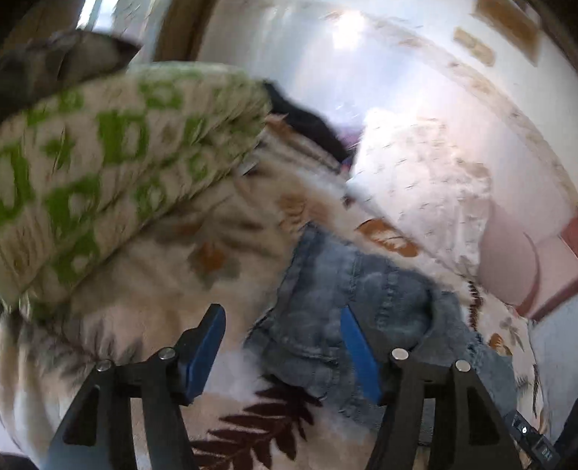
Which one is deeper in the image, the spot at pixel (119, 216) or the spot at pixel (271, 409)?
the spot at pixel (119, 216)
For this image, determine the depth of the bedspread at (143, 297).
15.0 centimeters
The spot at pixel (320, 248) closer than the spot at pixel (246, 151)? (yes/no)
yes
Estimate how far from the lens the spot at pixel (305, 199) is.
39.3 centimeters
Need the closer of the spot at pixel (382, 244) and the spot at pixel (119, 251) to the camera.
the spot at pixel (119, 251)
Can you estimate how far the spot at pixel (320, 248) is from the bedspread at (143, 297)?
17.3 centimeters
